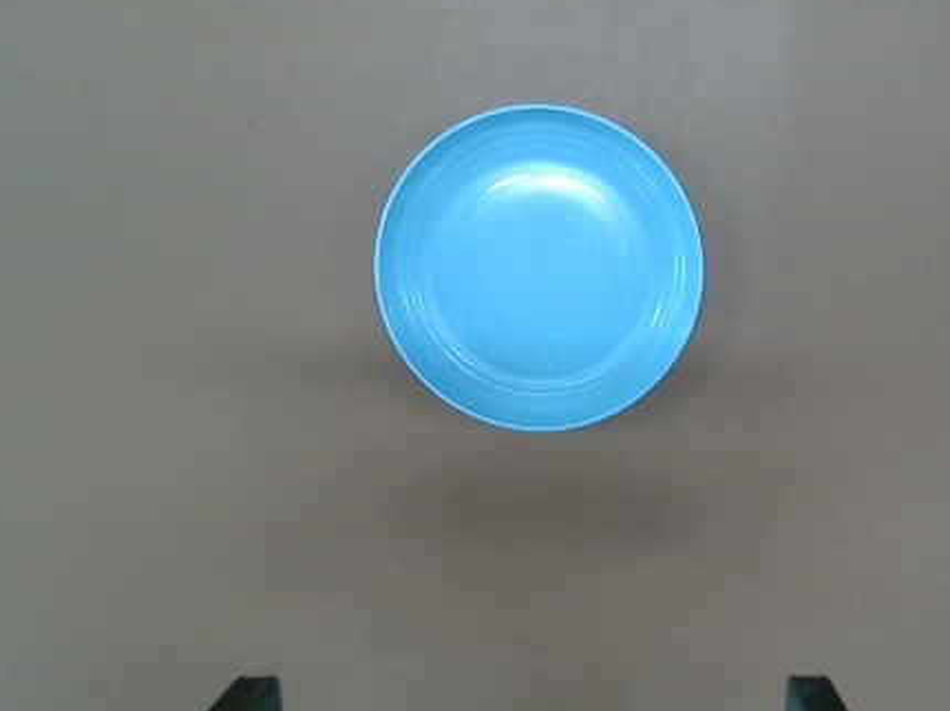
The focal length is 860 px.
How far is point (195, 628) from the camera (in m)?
0.589
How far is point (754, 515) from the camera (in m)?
0.578
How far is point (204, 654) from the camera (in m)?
0.593
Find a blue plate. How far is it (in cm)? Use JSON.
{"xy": [535, 235], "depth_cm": 52.7}
